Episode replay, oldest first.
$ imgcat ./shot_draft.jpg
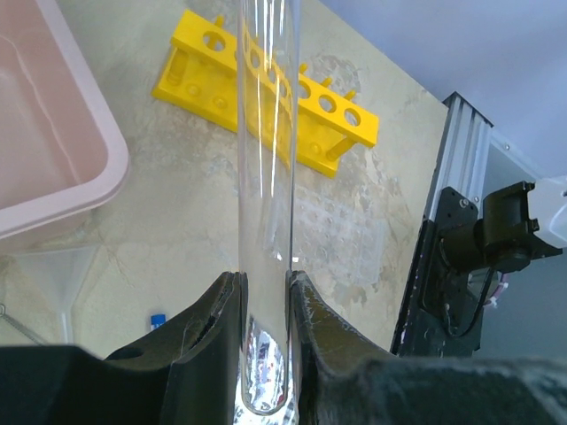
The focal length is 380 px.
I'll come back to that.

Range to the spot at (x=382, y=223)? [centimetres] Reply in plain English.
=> Its depth is about 50.4 centimetres.
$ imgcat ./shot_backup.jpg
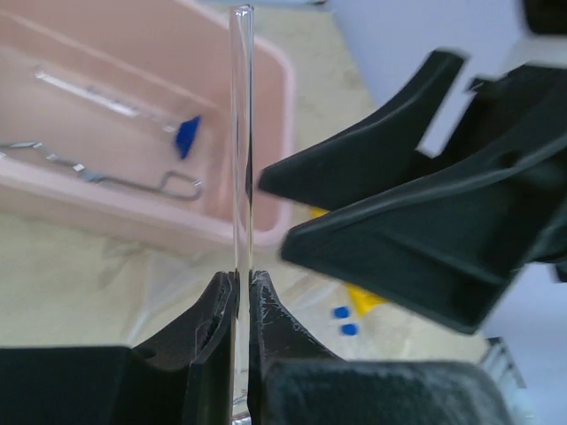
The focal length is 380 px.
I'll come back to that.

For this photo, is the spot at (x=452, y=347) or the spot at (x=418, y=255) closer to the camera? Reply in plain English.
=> Looks like the spot at (x=418, y=255).
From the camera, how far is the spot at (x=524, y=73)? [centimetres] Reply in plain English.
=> It's about 16.4 centimetres away.
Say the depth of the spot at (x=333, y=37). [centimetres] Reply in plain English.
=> Somewhere near 72.7 centimetres.
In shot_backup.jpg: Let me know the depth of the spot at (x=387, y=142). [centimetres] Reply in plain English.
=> Close to 18.9 centimetres.
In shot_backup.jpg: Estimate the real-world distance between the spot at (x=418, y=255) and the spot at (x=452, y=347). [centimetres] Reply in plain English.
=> approx 58.9 centimetres
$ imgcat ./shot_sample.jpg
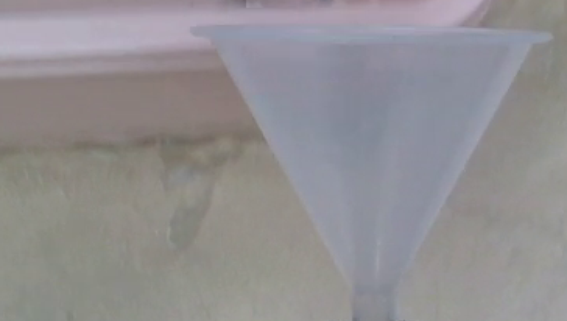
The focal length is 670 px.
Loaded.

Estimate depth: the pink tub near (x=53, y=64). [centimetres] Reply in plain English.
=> I'd say 18.6 centimetres.
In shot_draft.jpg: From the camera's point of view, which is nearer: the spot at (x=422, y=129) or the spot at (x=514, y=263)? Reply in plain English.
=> The spot at (x=514, y=263).
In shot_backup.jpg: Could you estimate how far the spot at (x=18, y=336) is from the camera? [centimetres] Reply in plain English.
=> Its depth is about 30.1 centimetres.
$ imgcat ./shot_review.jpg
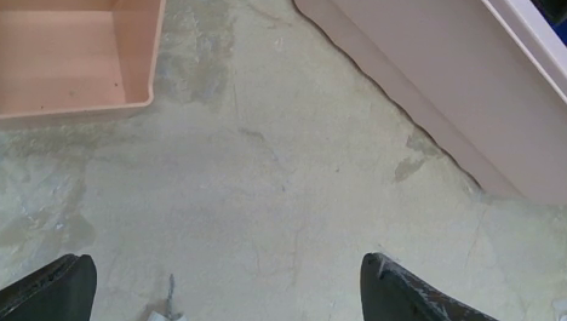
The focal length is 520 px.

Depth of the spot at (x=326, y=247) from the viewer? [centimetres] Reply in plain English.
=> Looks like 35.2 centimetres.
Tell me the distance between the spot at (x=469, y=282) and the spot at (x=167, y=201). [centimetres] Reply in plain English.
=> The distance is about 26.0 centimetres.
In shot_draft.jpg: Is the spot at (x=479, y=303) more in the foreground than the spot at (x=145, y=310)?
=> no
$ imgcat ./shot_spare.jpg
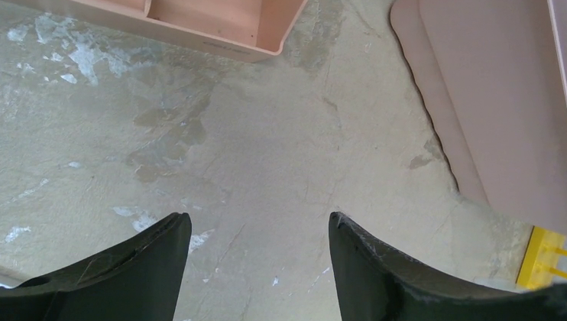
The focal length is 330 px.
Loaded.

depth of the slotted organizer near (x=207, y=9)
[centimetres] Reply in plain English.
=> It's about 22.5 centimetres away.
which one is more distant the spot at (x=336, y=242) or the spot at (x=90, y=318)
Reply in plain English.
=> The spot at (x=336, y=242), by depth.
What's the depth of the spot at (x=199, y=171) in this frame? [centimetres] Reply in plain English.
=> Around 24.1 centimetres.
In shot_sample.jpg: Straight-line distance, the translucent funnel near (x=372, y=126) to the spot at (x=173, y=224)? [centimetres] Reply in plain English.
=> 21.6 centimetres or so.
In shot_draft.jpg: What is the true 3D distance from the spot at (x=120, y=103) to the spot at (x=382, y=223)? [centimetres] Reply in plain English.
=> It's about 34.4 centimetres.
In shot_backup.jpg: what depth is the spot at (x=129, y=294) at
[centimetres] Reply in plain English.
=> I'd estimate 36.4 centimetres.
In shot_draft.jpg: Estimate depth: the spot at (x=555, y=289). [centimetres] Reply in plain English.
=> I'd say 62.2 centimetres.
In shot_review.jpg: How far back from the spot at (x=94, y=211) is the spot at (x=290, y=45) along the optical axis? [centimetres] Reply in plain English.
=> I'd say 7.7 centimetres.
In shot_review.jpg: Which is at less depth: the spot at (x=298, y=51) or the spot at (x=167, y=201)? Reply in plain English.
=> The spot at (x=167, y=201).
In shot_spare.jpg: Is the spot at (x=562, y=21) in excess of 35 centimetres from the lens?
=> no
